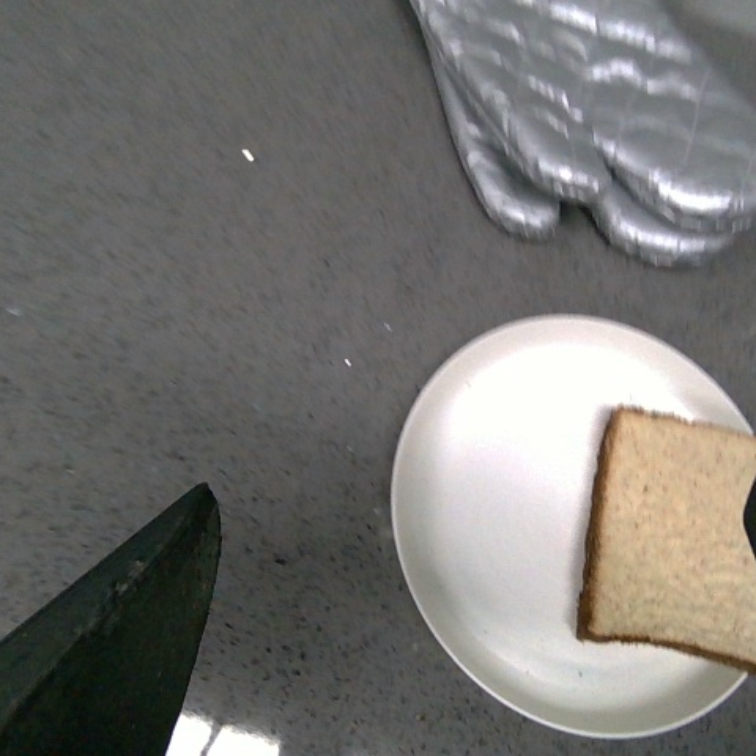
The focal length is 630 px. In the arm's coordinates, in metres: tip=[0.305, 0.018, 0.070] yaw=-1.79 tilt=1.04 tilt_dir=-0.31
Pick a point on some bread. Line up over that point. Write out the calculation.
Bread: pixel (673, 578)
Going straight down, the gripper lands at: (360, 644)
Gap right in the image ≈ 0.135 m
Gap up in the image ≈ 0.028 m
Image right, in the arm's axes = (cos(yaw), sin(yaw)) = (cos(-1.79), sin(-1.79)) = (-0.217, -0.976)
Image up, in the arm's axes = (-sin(yaw), cos(yaw)) = (0.976, -0.217)
Move = gap right × image right + gap up × image up = 0.135 × (-0.217, -0.976) + 0.028 × (0.976, -0.217) = (-0.002, -0.138) m
New position = tip + move = (0.305, 0.018) + (-0.002, -0.138) = (0.303, -0.120) m
Distance to move = √((-0.002)² + (-0.138)²) = 0.138 m
Lined up before moving (within 0.02 m)? 0.138 ≥ 0.02, so no
